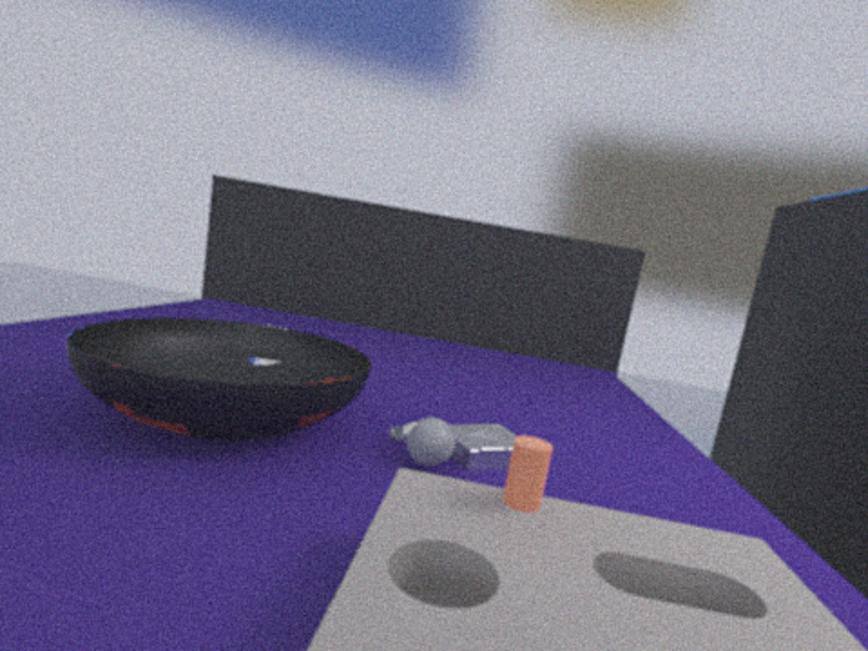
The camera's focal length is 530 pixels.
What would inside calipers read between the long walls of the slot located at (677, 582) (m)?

0.04 m

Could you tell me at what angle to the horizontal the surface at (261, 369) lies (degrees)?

38°

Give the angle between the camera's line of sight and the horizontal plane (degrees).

8°

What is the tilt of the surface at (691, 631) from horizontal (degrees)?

0°

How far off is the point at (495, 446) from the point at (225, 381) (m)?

0.28 m

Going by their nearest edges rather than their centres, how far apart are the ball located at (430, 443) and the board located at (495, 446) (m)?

0.01 m

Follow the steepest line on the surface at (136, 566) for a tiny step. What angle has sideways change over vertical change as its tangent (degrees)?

90°

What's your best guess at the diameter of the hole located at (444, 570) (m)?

0.05 m

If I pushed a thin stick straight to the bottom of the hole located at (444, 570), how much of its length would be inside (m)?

0.03 m

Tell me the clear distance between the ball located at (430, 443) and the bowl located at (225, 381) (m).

0.05 m

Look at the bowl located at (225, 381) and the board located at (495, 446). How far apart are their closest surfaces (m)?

0.08 m

